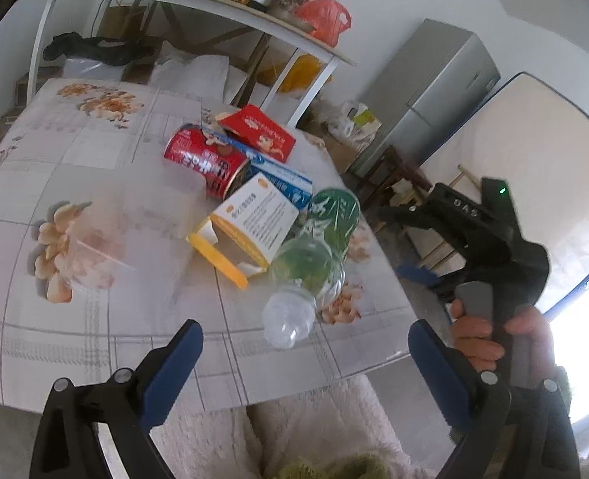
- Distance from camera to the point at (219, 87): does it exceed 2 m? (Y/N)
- N
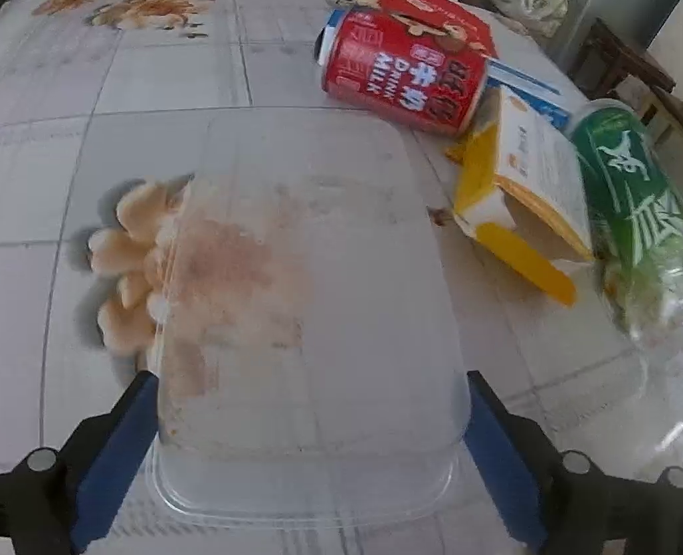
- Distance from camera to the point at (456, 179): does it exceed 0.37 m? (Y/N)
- N
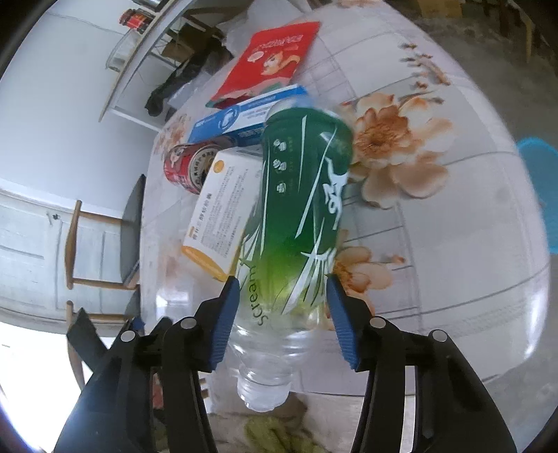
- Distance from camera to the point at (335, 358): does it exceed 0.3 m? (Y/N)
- N
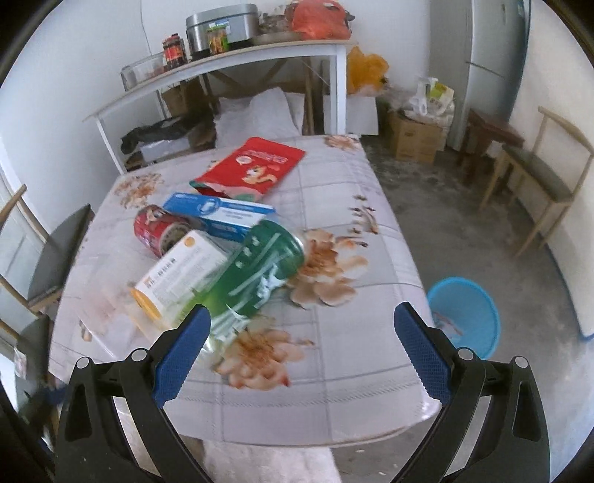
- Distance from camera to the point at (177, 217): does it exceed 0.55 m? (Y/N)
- N
